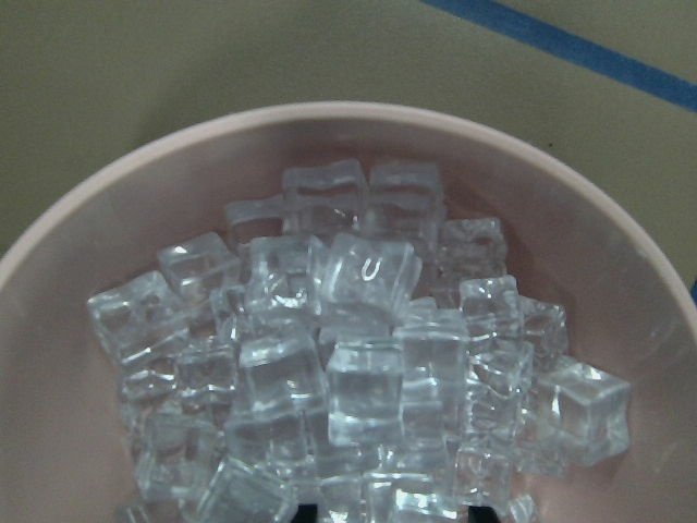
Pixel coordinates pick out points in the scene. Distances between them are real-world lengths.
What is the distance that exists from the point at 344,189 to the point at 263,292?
40mm

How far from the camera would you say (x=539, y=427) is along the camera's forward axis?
0.170 metres

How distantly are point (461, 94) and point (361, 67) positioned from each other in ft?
0.137

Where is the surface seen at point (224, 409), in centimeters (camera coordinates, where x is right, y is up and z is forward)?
(-4.1, -5.0, 16.7)

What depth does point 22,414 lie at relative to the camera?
5.67 inches

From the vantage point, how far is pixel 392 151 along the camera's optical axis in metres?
0.134

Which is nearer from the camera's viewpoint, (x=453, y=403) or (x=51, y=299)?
(x=51, y=299)

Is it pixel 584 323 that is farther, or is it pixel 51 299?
pixel 584 323

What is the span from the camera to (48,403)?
0.504 feet

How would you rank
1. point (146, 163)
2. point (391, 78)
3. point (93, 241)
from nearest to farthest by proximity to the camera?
1. point (146, 163)
2. point (93, 241)
3. point (391, 78)

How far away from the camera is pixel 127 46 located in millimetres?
197

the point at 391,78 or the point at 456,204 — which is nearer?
the point at 456,204

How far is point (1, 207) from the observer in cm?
20.5

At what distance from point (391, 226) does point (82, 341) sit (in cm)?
10.5

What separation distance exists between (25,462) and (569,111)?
228 millimetres

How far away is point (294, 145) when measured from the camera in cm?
12.8

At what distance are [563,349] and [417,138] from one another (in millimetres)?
95

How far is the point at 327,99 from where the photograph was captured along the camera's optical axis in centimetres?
20.2

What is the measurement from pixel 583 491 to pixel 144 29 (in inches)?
9.20

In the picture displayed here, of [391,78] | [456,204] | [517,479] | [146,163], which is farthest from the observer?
[391,78]

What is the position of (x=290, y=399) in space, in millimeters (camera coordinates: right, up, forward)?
(-19, -45, 161)

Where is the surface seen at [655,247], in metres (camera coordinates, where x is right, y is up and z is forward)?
(0.071, 0.003, 0.117)

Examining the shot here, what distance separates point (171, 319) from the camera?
16.7 centimetres
